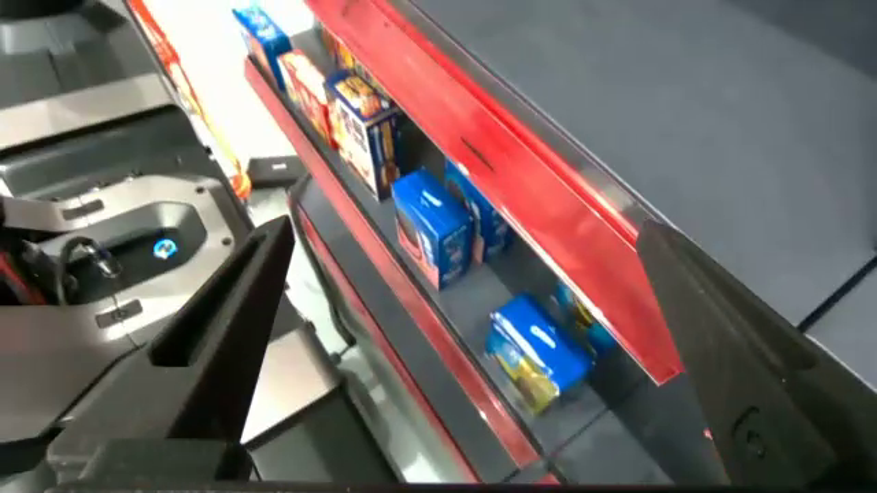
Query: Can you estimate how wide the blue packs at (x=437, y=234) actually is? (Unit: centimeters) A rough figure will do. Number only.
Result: 15
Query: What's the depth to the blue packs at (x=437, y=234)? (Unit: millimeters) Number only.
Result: 500
